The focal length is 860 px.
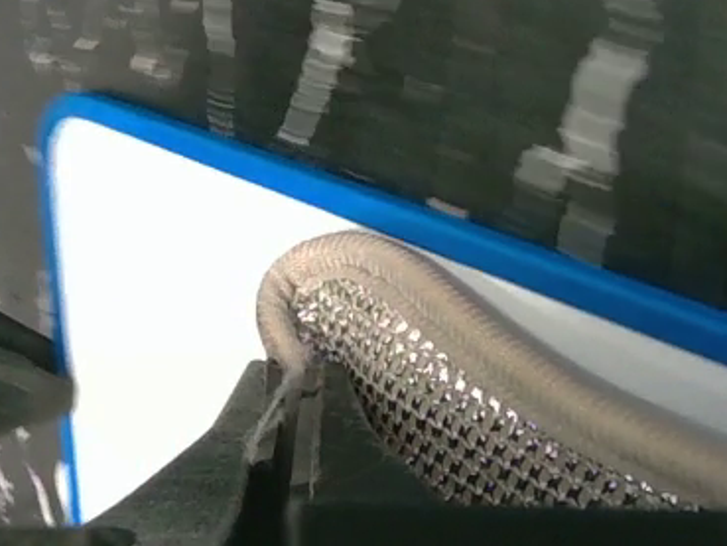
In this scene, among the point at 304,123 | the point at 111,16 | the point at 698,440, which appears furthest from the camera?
the point at 111,16

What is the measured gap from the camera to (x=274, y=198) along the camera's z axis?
159mm

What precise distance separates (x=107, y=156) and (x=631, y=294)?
4.87 inches

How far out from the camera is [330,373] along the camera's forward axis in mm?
132

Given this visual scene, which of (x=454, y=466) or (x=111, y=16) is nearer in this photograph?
(x=454, y=466)

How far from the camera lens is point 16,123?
22.1cm

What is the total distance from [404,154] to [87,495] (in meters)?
0.16

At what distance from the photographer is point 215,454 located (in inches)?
3.78

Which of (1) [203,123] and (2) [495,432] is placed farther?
(1) [203,123]

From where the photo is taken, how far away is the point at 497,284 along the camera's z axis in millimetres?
130

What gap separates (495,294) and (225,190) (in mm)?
63

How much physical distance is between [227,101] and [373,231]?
0.04 meters

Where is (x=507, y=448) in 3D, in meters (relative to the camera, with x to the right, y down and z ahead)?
(0.021, 0.026, 0.125)

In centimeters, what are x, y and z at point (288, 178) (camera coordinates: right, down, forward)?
(-1.4, -1.7, 15.5)

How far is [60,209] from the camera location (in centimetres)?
20.9

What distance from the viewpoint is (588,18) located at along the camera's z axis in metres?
0.11

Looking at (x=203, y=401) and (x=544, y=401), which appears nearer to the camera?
(x=544, y=401)

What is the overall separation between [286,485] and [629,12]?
71mm

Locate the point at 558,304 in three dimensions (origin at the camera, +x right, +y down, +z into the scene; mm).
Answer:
(28, 5, 124)

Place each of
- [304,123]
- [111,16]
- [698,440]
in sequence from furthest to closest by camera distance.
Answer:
[111,16] > [304,123] > [698,440]

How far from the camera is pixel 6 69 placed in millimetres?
216

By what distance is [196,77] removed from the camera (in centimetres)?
16.7

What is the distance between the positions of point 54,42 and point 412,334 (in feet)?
0.39
